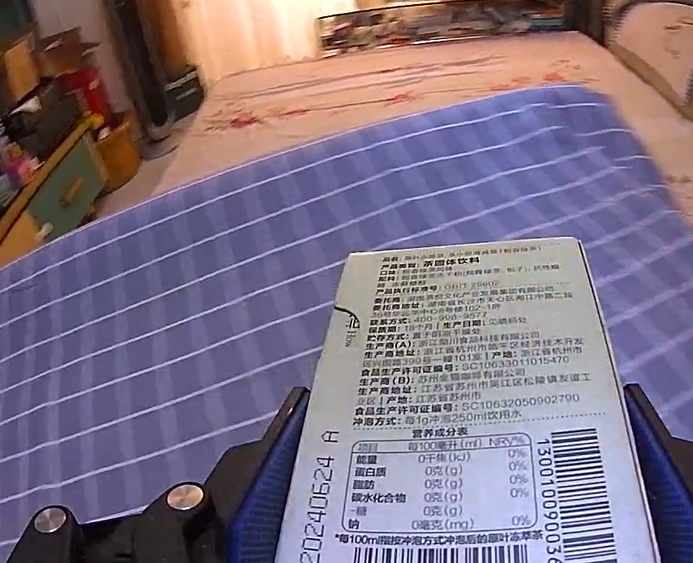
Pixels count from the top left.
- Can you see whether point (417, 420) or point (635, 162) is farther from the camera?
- Probably point (635, 162).
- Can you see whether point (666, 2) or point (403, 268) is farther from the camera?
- Probably point (666, 2).
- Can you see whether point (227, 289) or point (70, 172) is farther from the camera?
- Probably point (70, 172).
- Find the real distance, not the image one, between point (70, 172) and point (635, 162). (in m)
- About 1.89 m, straight-line.
